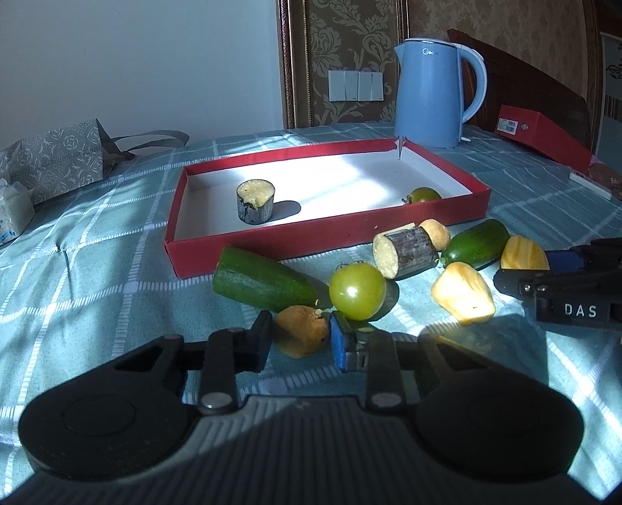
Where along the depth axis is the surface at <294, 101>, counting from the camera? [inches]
27.0 in

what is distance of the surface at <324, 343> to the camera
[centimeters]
14.5 cm

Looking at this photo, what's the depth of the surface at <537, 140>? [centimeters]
51.2 cm

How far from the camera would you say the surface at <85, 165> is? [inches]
15.9 in

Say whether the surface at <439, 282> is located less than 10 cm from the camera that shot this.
no

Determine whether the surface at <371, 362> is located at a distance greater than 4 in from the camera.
no

